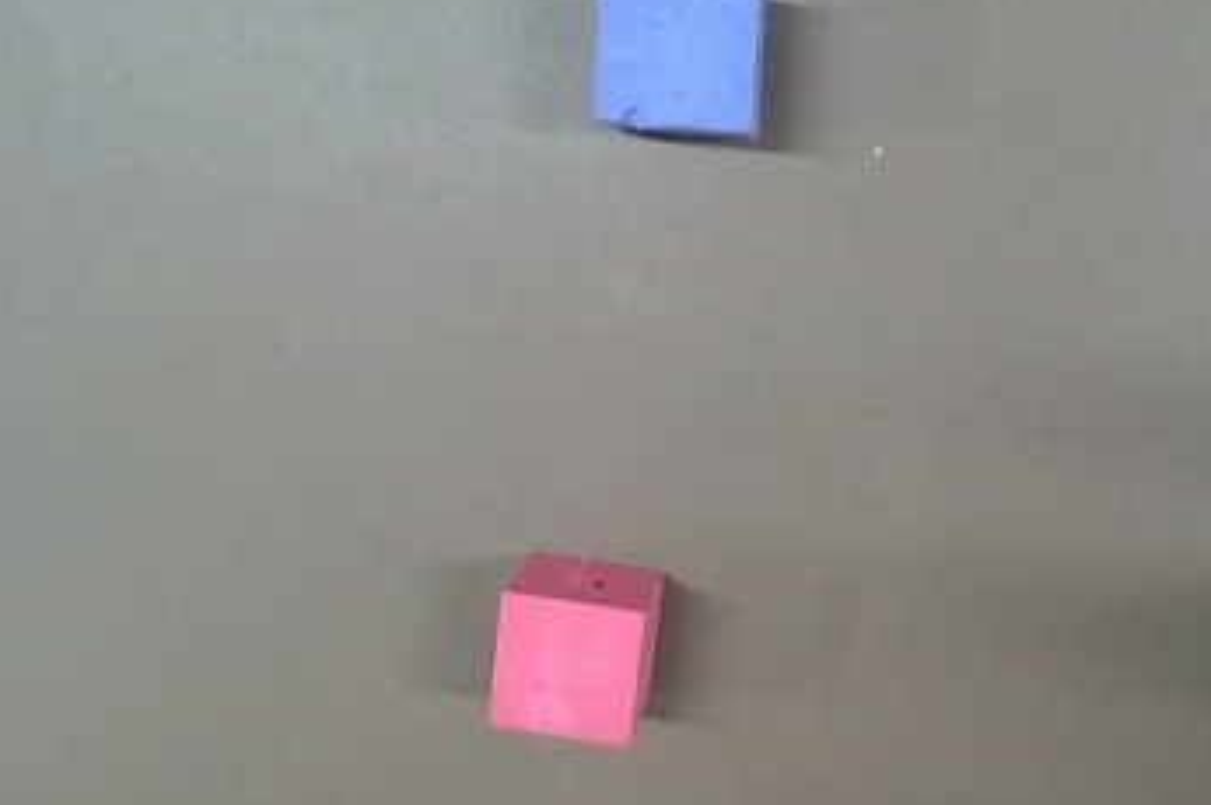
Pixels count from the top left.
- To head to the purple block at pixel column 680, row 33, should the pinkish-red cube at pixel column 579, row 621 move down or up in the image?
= up
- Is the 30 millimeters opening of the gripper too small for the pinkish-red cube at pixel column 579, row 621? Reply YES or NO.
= YES
